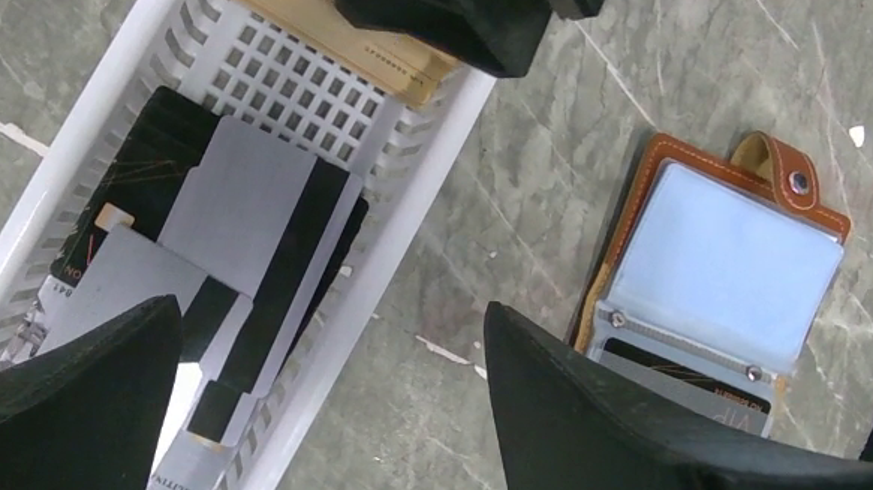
Query: Horizontal direction for moving the card holder near (710, 286) to the white basket near (193, 44)? (left/right)
Result: left
Query: Quick one: in the image, is the white basket near (193, 44) down or up from the card holder near (710, 286)?
Result: up
